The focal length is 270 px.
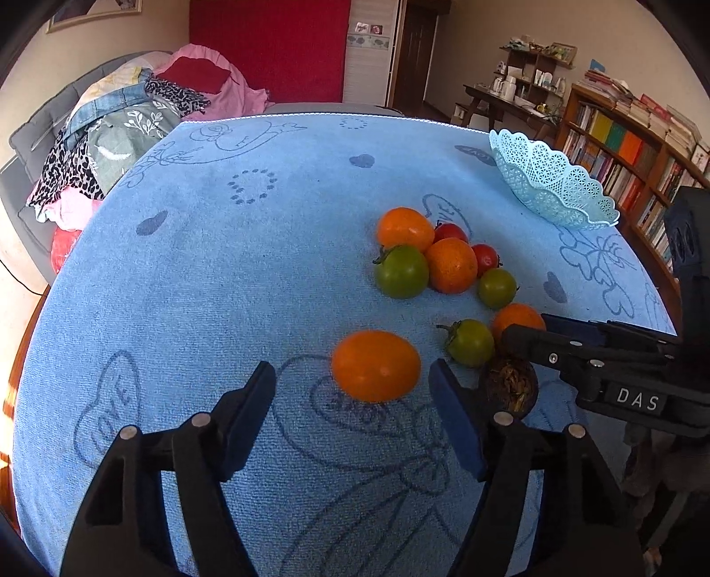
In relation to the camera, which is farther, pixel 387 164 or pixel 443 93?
pixel 443 93

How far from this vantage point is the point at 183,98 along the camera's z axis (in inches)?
31.08

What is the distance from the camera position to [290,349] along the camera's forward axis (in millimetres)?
150

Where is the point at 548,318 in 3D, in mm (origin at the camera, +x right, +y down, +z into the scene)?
(144, 18, 162)

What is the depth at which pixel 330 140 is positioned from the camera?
329 millimetres

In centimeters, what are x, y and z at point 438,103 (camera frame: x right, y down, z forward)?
(143.9, -318.7, 359.1)

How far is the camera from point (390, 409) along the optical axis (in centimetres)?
13.8

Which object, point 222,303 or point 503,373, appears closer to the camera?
point 503,373

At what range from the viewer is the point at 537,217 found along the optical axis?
278 mm

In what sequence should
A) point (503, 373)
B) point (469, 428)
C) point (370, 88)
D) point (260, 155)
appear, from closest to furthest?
1. point (469, 428)
2. point (503, 373)
3. point (260, 155)
4. point (370, 88)

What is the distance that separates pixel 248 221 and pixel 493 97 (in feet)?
8.034

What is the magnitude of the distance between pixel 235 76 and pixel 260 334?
2095mm

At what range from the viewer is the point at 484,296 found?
6.93 inches

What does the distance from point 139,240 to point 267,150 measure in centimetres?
18.8

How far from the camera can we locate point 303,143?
0.312 meters

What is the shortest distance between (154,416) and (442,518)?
164mm

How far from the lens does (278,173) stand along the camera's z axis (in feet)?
0.855

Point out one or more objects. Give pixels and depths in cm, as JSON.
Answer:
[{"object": "lone orange fruit", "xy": [376, 365], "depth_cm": 12.2}, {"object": "blue towel", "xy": [221, 274], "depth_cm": 17.4}]
